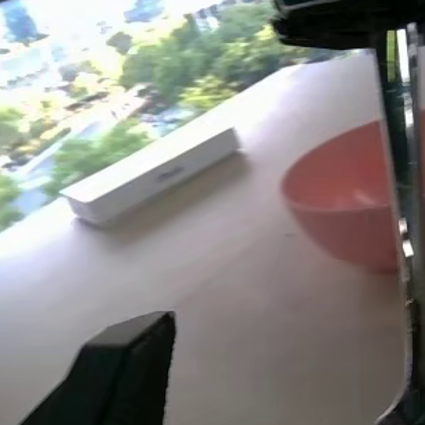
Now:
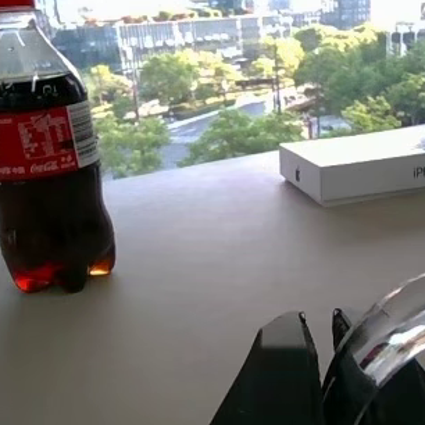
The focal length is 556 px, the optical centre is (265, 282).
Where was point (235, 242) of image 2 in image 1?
[64, 264]
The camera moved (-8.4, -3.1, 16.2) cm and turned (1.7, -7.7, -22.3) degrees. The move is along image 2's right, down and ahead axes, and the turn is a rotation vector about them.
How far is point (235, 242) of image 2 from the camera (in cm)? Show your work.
In image 1: (64, 264)
Lens distortion: small
Corrected for the turn = (64, 264) rotated by (-1.7, 7.7, 22.3) degrees = (161, 222)
Disparity in x = 161 - 235 = -74 px
Pixels from centre = 161 - 265 = -104 px
Depth = (focal length * move right - pixels from centre * move ahead) / disparity = (556 * (-8.4) - (-104) * 16.2) / (-74) = (-4670.4 - (-1684.8)) / (-74) = -2985.6 / (-74) = 40.3 cm
